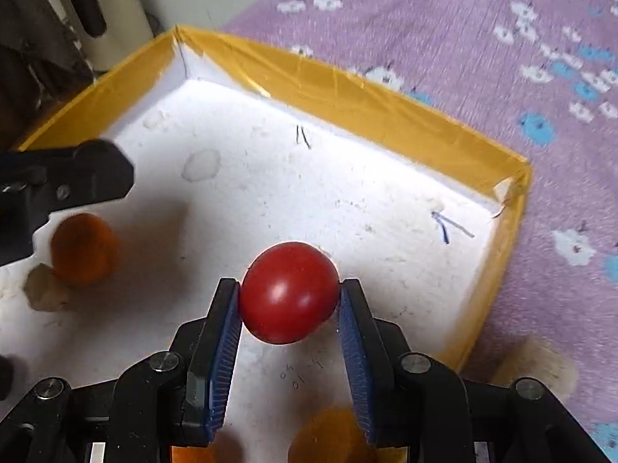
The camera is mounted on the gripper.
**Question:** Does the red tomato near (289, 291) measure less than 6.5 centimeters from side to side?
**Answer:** Yep.

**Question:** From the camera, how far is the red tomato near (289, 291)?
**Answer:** 10.2 centimeters.

